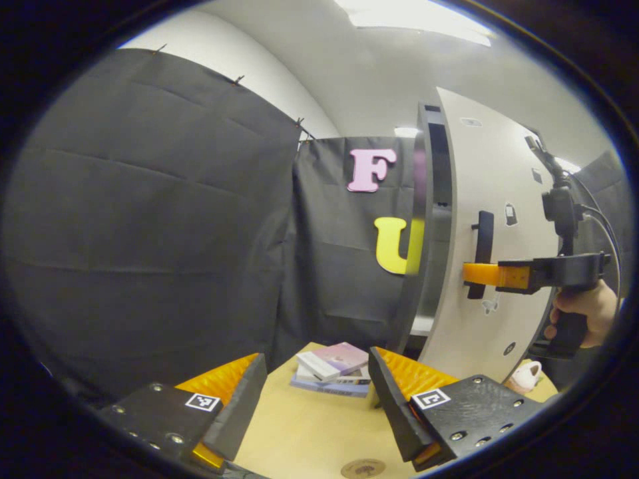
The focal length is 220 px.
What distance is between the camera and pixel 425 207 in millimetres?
427

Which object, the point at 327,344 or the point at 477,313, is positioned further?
the point at 327,344

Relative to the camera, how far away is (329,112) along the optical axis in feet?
8.074

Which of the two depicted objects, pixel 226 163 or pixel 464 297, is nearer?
pixel 464 297

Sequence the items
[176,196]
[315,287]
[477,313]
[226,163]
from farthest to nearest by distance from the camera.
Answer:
1. [315,287]
2. [226,163]
3. [176,196]
4. [477,313]

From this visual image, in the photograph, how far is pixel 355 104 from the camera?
219.2cm

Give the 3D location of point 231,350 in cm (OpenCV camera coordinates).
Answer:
(-42.4, 61.8, 84.8)

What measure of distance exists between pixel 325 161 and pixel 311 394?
1390 millimetres

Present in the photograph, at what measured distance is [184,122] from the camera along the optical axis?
0.605 meters

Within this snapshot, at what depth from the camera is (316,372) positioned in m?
0.549

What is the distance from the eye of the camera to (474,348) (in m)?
0.343

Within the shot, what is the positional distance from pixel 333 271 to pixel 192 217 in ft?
2.443

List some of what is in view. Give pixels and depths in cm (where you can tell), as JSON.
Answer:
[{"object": "table", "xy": [312, 432]}, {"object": "handle", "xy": [480, 256], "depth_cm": 35.4}, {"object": "cabinet door", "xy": [498, 226]}, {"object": "round coaster", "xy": [363, 468]}]

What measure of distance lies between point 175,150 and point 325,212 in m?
0.851

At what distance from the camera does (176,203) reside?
64.6 cm

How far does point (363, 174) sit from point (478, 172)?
89.7cm

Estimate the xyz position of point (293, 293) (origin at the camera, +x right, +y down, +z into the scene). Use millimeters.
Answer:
(-143, 338, 1127)

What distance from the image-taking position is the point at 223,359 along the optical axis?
79.9cm
